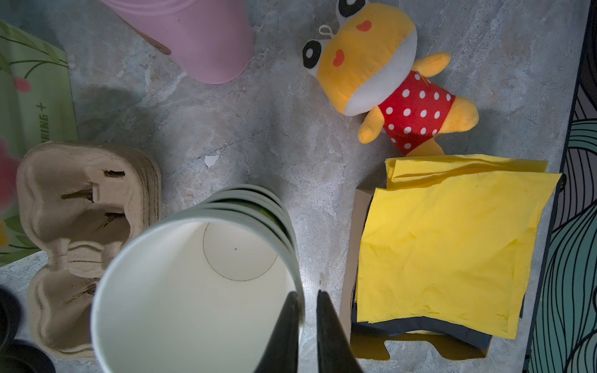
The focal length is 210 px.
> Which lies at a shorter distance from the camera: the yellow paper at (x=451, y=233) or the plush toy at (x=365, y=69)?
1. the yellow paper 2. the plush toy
2. the plush toy
